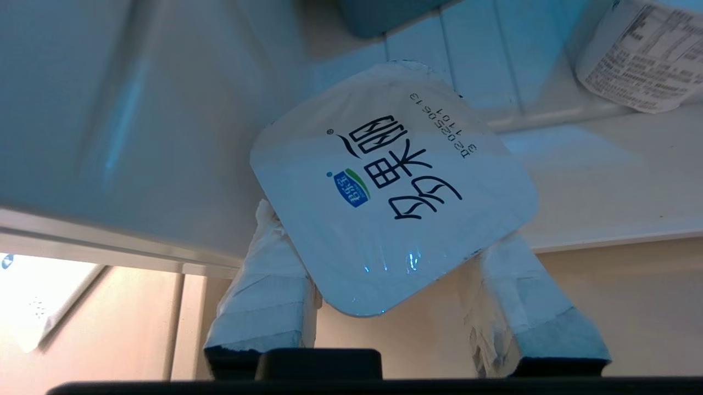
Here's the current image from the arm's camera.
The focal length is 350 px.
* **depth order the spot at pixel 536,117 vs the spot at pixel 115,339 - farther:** the spot at pixel 115,339
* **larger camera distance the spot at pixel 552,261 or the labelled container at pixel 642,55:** the spot at pixel 552,261
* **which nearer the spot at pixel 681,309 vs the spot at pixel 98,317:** the spot at pixel 681,309
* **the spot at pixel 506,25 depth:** 177 millimetres
